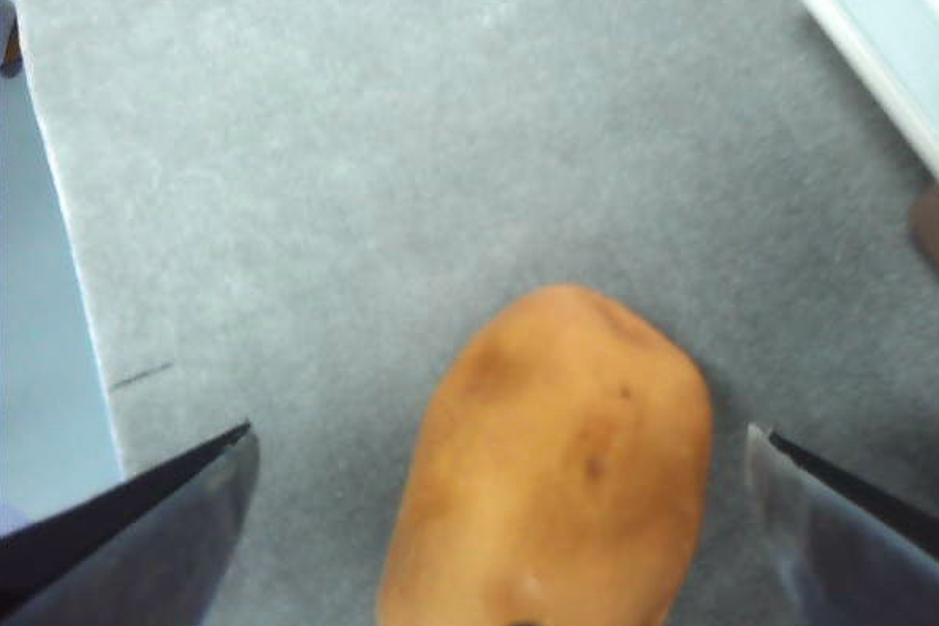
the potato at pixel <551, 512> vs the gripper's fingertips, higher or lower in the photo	lower
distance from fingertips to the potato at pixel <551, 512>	1.6 cm
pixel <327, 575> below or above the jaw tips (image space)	below
